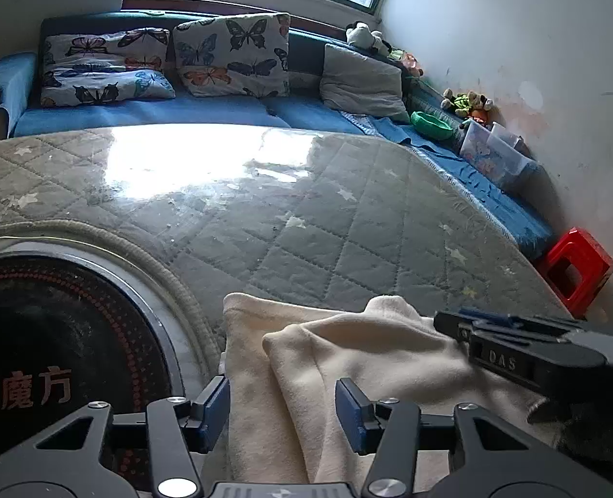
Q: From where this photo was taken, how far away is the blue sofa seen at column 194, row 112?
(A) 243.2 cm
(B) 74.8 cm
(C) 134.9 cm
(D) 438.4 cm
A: (C)
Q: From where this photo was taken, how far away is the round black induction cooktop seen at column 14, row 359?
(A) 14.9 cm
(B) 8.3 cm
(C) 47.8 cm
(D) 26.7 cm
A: (A)
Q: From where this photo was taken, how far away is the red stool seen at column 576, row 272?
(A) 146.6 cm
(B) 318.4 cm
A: (A)
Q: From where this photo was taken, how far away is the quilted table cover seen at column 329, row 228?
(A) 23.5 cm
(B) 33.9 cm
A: (B)
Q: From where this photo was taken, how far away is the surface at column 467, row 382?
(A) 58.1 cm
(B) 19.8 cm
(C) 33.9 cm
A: (B)
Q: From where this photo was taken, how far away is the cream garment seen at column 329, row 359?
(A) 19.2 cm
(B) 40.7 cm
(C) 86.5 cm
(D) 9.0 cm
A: (A)
